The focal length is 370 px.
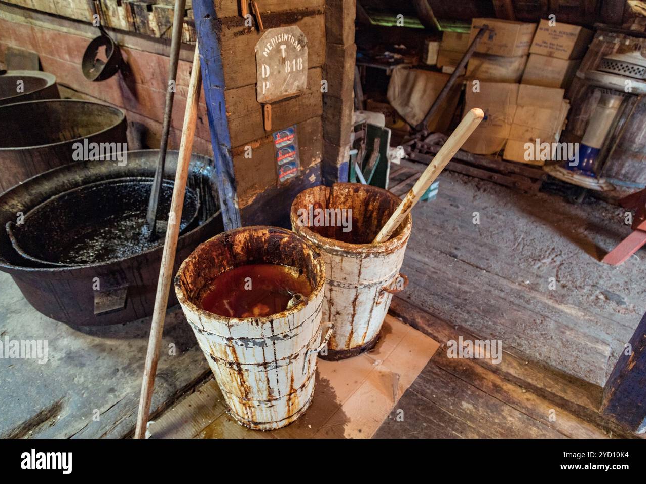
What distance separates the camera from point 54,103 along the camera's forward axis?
472 cm

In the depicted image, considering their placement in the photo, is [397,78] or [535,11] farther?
[397,78]

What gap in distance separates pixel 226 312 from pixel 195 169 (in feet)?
7.14

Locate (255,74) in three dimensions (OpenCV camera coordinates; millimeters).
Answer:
(-448, -1113, 2438)

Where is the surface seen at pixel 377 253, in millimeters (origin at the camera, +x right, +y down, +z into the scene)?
(335, 71, 2258)

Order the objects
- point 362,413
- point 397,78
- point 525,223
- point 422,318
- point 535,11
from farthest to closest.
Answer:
point 397,78 → point 535,11 → point 525,223 → point 422,318 → point 362,413

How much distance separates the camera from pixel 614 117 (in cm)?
467

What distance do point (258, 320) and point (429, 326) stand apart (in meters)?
1.91

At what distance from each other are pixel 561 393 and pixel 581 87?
5.11 meters

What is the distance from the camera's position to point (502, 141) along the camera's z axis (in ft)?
20.9

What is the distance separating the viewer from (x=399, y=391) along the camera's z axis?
2644 mm

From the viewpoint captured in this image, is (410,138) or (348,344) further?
(410,138)

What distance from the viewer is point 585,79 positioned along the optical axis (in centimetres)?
465

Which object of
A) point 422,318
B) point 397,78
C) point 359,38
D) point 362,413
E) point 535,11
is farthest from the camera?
point 359,38

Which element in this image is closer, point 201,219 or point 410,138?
point 201,219

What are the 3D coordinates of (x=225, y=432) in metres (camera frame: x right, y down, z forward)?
(-0.63, 1.23, 2.37)

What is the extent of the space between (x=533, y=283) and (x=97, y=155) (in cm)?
493

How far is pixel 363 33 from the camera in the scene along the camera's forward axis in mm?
9004

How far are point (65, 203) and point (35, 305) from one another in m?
1.09

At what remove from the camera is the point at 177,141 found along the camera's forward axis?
14.4 feet

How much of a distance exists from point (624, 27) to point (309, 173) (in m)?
5.14

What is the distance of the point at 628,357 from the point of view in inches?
89.1

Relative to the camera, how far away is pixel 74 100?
15.4 feet
